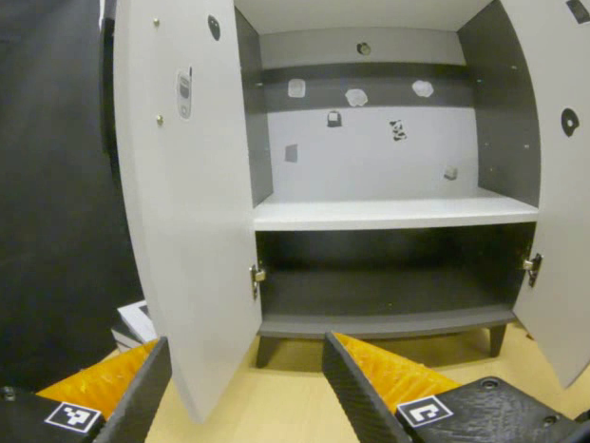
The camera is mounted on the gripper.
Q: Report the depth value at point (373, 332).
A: 419 millimetres
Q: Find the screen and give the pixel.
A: screen not visible
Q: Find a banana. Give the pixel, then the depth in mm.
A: banana not found
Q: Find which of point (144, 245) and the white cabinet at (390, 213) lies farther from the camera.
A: the white cabinet at (390, 213)
